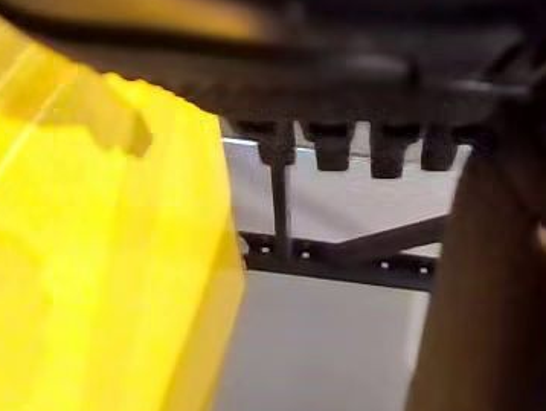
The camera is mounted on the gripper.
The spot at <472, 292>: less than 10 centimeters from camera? Yep.
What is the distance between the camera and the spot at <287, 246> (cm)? Around 65.1 centimeters.
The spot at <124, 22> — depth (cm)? Roughly 5.9 centimeters from the viewpoint.
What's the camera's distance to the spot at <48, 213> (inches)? I'd estimate 7.1 inches.
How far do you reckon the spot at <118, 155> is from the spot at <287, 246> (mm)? Best guess: 448 millimeters.
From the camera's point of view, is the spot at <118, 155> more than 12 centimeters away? Yep.
